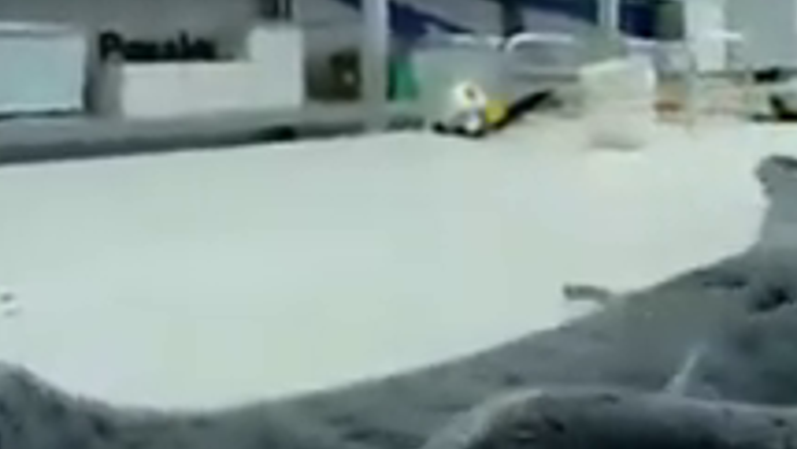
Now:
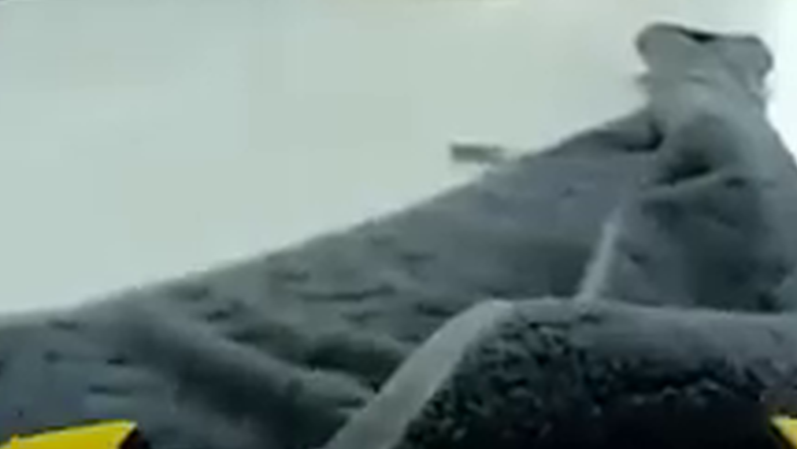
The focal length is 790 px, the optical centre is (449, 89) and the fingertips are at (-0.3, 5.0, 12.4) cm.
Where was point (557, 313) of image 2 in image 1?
[580, 394]
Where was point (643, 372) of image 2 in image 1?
[643, 440]
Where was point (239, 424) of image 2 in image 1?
out of view
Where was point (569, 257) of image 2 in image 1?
[653, 377]
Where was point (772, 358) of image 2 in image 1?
[768, 439]
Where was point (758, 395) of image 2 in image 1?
out of view
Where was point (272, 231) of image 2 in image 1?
[394, 359]
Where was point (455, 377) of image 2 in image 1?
[482, 435]
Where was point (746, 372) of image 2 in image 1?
out of view
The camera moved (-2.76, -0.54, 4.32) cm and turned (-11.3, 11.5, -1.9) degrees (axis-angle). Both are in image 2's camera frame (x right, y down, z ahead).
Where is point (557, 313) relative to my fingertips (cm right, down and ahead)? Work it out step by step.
Match in image 1: (580, 394)
Lens distortion: significant, but it mostly cancels in the depth
Without the rotation = (580, 394) rotated by (11.3, -11.5, 1.9) degrees = (410, 224)
Parallax in x = 410 - 557 = -147 px
Pixels from centre = 410 - 449 = -39 px
Depth = (focal length · move right - pixels from centre · move ahead) / parallax = (790 · (-2.76) - (-39) · 4.32) / (-147) = (-2180.4 - (-168.48)) / (-147) = -2011.92 / (-147) = 13.7 cm
Right of the camera = (x - centre x) · depth / focal length = (557 - 449) · 13.7 / 790 = 1.9 cm
Down from the camera = (y - centre y) · depth / focal length = (313 - 89) · 13.7 / 790 = 3.9 cm
From the fingertips = (right, down, depth) - fingertips = (1.9, 3.9, 13.7) - (-0.3, 5.0, 12.4) = (2.2, -1.1, 1.3) cm
Is that point where the fingertips would close? maybe
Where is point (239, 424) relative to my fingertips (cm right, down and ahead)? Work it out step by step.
Match in image 1: out of view, so can't triangulate
Depth by eye ≈ 18.1 cm
Right of the camera ≈ -5.3 cm
Down from the camera ≈ 8.4 cm
From the fingertips = (right, down, depth) - fingertips = (-5.3, 8.4, 18.1) - (-0.3, 5.0, 12.4) = (-5.0, 3.4, 5.7) cm
Is that point where the fingertips would close? no
